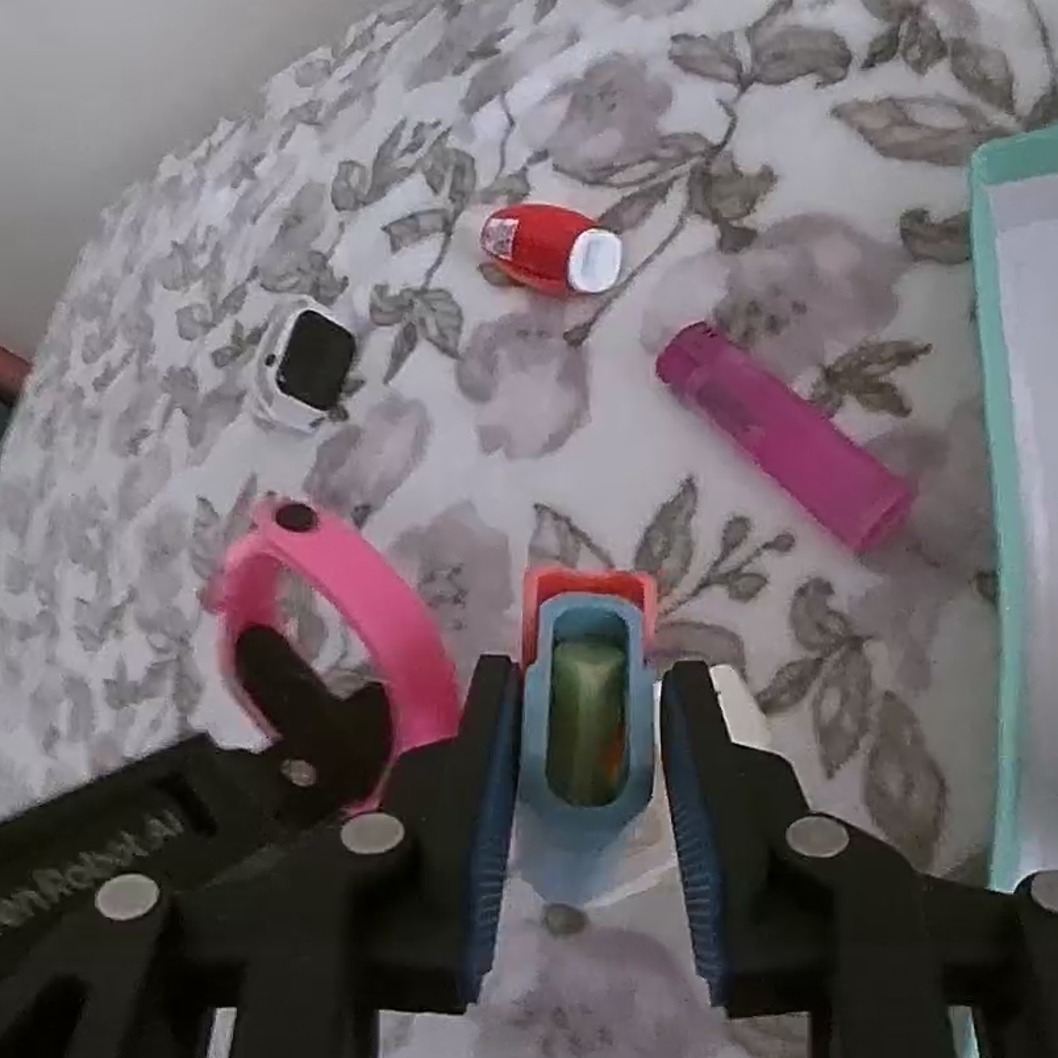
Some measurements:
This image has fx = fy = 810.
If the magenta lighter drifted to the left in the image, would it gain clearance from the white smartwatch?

No

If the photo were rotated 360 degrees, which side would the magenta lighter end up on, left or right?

Right

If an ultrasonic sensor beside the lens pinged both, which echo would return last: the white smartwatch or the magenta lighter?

The white smartwatch

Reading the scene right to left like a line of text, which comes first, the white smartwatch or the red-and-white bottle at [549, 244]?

The red-and-white bottle

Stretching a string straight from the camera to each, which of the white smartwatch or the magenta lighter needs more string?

The white smartwatch

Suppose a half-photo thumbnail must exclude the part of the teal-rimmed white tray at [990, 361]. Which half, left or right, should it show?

Left

